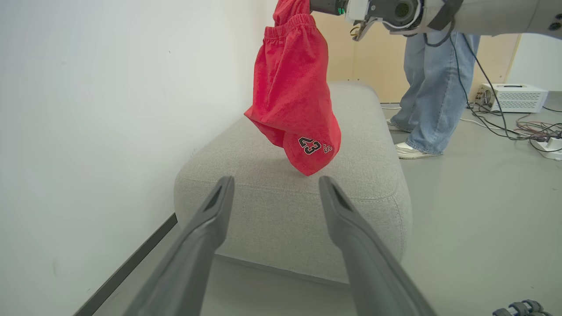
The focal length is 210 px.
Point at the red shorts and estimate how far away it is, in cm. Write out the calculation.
Location: (292, 87)
Endpoints: (253, 94), (327, 82)
Size in the image = sqrt((327 - 253)**2 + (94 - 82)**2) = 75 px
Real size ~ 12.4 cm
Depth = focal length * real size / size in the image = 210 * 12.4 / 75 = 34.7 cm
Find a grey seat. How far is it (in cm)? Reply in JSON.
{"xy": [272, 198], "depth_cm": 45.8}
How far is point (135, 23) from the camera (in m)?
0.636
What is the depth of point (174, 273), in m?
0.062
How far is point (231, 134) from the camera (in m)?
0.673
